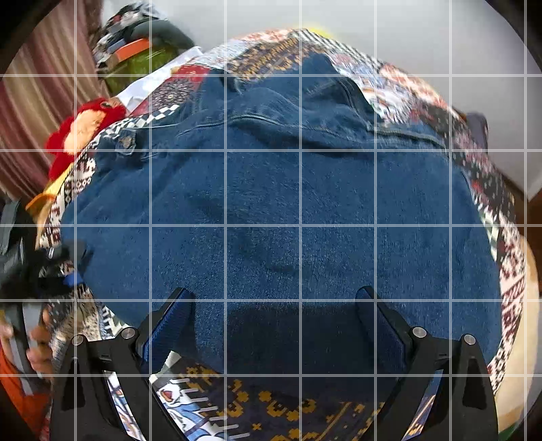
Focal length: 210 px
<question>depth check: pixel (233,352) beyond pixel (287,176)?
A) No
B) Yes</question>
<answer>A)</answer>
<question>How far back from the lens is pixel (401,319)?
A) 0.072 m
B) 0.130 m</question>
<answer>A)</answer>
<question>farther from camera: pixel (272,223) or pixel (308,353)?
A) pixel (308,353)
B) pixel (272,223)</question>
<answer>B)</answer>
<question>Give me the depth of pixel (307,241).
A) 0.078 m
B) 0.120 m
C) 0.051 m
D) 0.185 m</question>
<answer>B)</answer>
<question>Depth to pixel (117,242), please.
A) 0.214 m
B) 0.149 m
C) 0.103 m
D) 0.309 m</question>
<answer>B)</answer>
